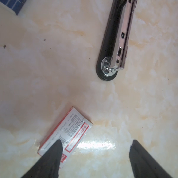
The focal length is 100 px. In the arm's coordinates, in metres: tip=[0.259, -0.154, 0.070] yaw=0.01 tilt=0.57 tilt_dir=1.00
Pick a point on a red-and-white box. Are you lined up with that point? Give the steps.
Red-and-white box: pixel (71, 130)
Where the gripper would land: (82, 126)
Gap right in the picture ≈ -0.016 m
Gap up in the picture ≈ -0.005 m
Picture right, in the arm's axes = (cos(yaw), sin(yaw)) = (cos(0.01), sin(0.01)) = (1.000, 0.010)
Picture up, in the arm's axes = (-sin(yaw), cos(yaw)) = (-0.010, 1.000)
Move = gap right × picture right + gap up × picture up = -0.016 × (1.000, 0.010) + (-0.005) × (-0.010, 1.000) = (-0.016, -0.005) m
Target = tip + move = (0.259, -0.154) + (-0.016, -0.005) = (0.243, -0.159) m
Distance to move = √((-0.016)² + (-0.005)²) = 0.017 m
Lined up (within 0.02 m)? 0.017 < 0.02, so yes
